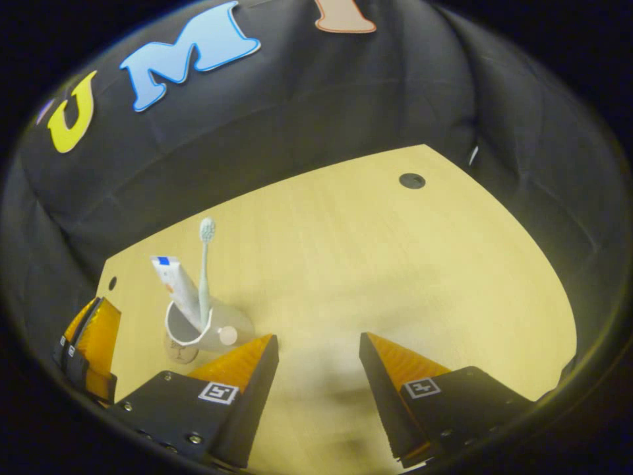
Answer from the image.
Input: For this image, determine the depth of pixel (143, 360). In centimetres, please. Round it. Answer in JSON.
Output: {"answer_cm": 23}
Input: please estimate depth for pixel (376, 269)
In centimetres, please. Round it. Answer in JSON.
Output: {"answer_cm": 30}
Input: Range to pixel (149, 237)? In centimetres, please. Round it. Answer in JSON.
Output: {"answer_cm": 48}
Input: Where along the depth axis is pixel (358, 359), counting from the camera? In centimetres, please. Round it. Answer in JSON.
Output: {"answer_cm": 22}
